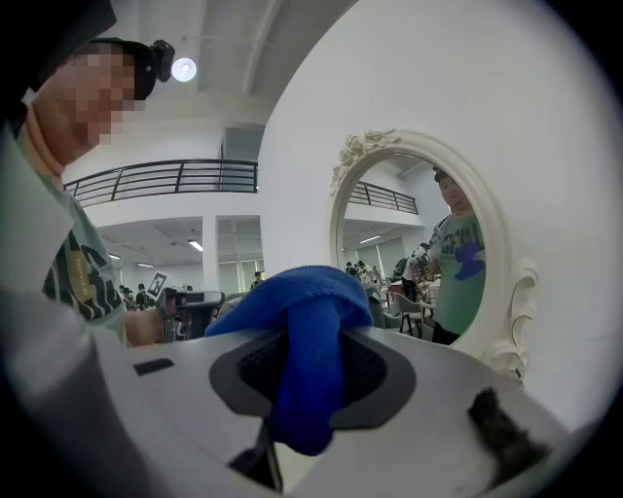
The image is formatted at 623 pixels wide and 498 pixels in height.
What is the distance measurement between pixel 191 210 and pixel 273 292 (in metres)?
2.884

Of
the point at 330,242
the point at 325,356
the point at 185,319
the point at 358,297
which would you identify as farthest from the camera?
the point at 330,242

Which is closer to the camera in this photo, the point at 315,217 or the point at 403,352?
the point at 403,352

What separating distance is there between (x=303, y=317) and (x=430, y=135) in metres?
0.376

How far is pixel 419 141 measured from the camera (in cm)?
22.4

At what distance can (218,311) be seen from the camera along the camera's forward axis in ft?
0.892

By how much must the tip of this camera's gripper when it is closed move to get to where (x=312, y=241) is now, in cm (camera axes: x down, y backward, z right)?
(-9.0, -64.9, 0.2)

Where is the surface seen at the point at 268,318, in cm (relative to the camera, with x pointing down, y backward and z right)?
(4.5, -8.7, -2.9)

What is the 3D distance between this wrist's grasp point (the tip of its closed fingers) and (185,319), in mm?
316

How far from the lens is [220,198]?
2.307 metres

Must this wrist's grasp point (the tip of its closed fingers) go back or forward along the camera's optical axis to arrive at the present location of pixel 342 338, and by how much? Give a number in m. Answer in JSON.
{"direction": "back", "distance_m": 0.026}

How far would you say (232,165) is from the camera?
2872 mm

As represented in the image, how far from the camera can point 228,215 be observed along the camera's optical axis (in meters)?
2.316

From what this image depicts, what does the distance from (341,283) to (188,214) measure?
2892mm

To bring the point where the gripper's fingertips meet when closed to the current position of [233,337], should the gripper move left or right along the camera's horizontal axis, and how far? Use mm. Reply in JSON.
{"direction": "left", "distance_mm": 38}

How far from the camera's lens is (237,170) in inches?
112.37

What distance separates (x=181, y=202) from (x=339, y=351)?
3.086 m

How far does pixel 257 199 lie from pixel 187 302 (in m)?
2.752

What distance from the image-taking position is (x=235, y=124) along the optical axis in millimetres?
2896

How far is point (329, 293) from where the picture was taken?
89mm

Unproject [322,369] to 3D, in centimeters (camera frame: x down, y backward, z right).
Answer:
(7.0, -7.2, 0.5)

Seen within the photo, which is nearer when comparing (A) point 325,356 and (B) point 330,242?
(A) point 325,356

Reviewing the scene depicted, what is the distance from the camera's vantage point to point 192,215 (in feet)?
6.604

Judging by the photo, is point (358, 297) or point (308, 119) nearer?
point (358, 297)

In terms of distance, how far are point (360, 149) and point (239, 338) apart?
470mm

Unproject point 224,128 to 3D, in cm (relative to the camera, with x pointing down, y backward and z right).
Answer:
(-320.4, -291.4, -238.1)

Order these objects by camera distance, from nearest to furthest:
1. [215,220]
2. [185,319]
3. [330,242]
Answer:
[185,319] < [330,242] < [215,220]
